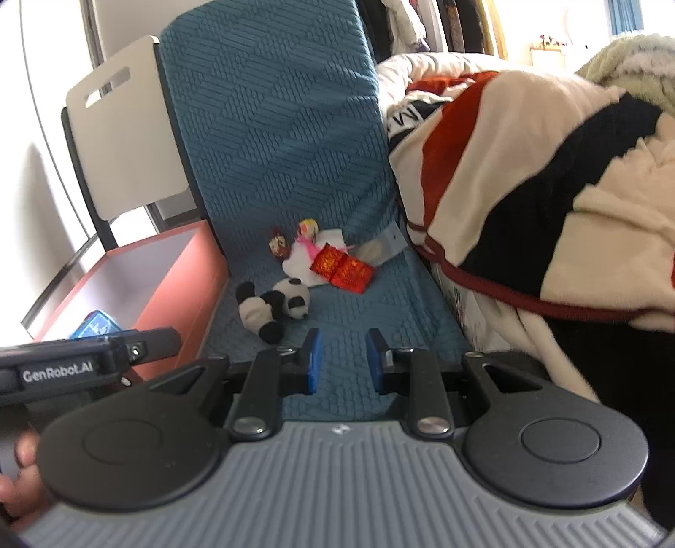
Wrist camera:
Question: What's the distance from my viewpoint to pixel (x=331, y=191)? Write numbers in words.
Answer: Fifty-four centimetres.

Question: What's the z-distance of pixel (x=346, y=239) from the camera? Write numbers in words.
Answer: Fifty-six centimetres.

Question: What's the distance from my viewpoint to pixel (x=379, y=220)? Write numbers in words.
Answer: Fifty-five centimetres.

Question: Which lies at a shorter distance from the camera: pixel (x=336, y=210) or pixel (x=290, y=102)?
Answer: Pixel (x=290, y=102).

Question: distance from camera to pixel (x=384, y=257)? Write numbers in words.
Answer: Fifty-one centimetres.

